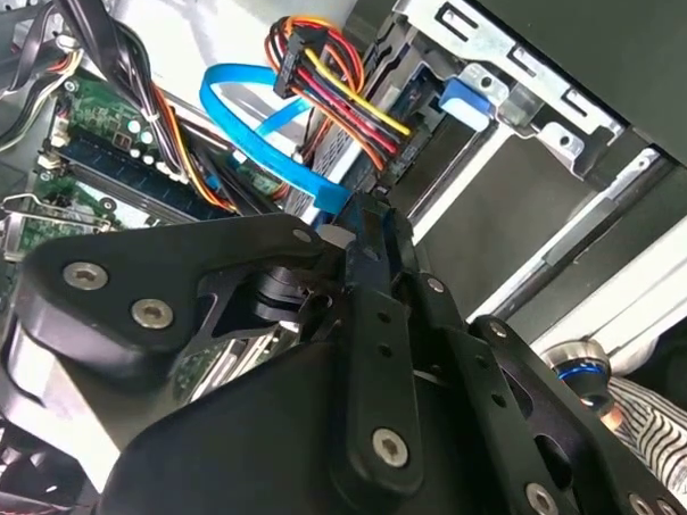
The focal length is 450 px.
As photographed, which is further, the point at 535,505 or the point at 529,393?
the point at 529,393

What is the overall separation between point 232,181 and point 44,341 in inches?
7.91

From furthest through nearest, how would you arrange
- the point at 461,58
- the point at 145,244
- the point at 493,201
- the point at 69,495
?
1. the point at 69,495
2. the point at 493,201
3. the point at 461,58
4. the point at 145,244

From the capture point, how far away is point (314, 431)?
0.225 feet

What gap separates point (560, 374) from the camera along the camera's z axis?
426 mm

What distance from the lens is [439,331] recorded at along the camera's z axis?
0.337 ft

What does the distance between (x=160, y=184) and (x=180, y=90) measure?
6.4 centimetres

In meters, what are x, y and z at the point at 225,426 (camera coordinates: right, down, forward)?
(-0.016, 0.024, 0.063)

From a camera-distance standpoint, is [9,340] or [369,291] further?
[369,291]

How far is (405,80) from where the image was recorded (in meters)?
0.155

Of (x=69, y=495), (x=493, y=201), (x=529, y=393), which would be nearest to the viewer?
(x=529, y=393)

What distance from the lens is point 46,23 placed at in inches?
7.68

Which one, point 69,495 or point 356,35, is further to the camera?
point 69,495

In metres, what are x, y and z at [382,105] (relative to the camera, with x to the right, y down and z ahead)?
(0.014, -0.053, 0.157)

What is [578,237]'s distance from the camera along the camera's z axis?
0.537ft

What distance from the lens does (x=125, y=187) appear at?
28.7 cm

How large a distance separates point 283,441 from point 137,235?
4.6cm

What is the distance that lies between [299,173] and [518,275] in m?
0.093

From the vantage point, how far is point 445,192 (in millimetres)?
169

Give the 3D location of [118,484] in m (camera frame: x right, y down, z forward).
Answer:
(-0.026, 0.026, 0.052)

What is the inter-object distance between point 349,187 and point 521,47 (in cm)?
7.6

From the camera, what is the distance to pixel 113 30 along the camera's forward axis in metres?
0.172

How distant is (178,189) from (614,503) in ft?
0.948
